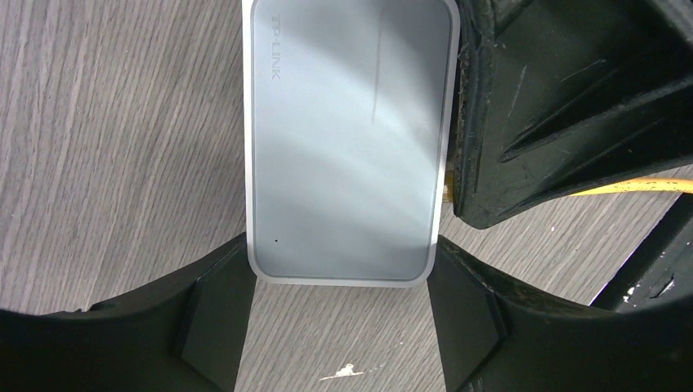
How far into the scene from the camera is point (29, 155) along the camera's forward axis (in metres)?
0.14

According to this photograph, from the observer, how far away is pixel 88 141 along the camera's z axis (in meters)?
0.14

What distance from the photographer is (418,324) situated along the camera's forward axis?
184 millimetres

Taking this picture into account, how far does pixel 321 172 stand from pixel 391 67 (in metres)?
0.04

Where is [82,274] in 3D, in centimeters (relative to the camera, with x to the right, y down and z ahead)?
(-12.4, 3.7, 16.4)

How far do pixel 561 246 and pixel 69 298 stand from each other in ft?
0.79

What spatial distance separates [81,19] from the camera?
0.13 meters

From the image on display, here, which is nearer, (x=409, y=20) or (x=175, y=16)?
(x=409, y=20)

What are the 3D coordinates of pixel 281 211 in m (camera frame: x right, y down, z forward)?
(-0.023, 0.005, 0.124)

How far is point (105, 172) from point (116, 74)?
4.1cm

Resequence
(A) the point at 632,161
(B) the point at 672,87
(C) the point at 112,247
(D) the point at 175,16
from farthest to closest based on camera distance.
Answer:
1. (C) the point at 112,247
2. (D) the point at 175,16
3. (A) the point at 632,161
4. (B) the point at 672,87

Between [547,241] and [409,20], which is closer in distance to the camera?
[409,20]

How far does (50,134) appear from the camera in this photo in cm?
14.3

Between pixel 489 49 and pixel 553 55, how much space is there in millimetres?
17

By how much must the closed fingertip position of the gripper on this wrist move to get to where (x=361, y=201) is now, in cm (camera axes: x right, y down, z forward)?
(0.8, -1.7, -2.7)

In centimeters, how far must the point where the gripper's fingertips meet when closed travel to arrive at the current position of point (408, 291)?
5.3

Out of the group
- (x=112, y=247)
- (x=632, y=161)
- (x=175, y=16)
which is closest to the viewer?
(x=632, y=161)

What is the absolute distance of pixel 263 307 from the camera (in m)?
0.17

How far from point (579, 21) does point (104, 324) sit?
0.11 m

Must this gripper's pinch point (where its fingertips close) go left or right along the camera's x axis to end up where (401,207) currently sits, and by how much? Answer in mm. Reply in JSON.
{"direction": "right", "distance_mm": 22}

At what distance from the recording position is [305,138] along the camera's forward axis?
0.12 metres

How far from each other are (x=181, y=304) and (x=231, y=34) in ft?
0.34

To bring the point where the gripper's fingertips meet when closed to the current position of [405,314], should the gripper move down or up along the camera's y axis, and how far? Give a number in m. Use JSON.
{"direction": "down", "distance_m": 0.043}

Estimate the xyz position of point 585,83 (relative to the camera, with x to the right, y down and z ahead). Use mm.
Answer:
(60, -28, 87)

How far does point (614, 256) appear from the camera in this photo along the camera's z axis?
177 millimetres

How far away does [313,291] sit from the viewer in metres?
0.17
